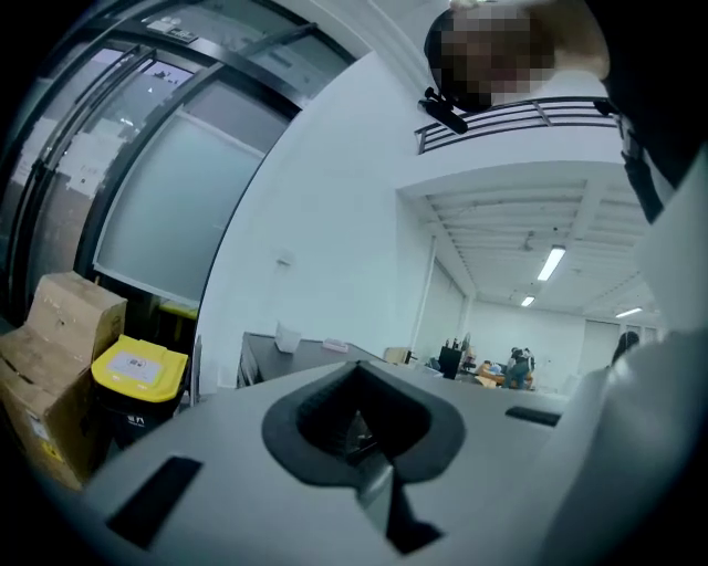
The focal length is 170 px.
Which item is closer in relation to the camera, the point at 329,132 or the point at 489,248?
the point at 329,132

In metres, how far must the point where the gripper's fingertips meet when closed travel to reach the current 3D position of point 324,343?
0.67

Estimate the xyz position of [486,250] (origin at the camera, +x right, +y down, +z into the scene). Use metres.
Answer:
(2.304, -0.562, 2.467)

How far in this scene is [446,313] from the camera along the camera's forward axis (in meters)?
3.58

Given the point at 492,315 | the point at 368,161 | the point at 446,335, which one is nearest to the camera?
the point at 368,161

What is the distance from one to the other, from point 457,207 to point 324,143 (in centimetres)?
171.3

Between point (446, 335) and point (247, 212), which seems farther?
point (446, 335)

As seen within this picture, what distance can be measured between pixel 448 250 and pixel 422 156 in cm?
178.0

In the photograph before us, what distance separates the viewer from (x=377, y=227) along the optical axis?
1478 mm

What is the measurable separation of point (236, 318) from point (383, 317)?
1.29 metres

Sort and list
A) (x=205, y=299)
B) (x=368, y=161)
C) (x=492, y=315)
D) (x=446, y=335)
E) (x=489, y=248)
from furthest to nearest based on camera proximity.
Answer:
1. (x=492, y=315)
2. (x=446, y=335)
3. (x=489, y=248)
4. (x=368, y=161)
5. (x=205, y=299)

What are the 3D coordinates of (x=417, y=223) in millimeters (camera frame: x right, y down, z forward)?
(795, -743, 1980)

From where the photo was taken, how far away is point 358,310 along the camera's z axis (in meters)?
1.42

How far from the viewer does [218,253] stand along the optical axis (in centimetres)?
70.7

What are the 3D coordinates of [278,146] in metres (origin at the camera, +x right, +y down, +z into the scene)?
(-0.473, -0.842, 0.811)

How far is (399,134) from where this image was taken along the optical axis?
1.60 m

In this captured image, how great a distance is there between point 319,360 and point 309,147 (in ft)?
4.21

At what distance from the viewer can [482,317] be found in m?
4.75

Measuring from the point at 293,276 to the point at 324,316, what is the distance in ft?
1.23

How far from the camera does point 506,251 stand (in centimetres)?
221.7

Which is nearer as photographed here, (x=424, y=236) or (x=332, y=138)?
(x=332, y=138)

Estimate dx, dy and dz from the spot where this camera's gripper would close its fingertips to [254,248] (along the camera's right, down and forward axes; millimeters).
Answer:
(-561, -243, 728)

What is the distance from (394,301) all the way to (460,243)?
1.86 m

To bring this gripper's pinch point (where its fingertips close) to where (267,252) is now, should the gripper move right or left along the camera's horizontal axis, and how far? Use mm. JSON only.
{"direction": "left", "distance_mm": 510}

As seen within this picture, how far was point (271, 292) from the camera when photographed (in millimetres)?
926

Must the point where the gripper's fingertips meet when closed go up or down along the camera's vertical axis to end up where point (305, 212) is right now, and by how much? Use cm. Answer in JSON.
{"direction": "up", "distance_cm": 50.4}

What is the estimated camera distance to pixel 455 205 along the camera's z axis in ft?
5.89
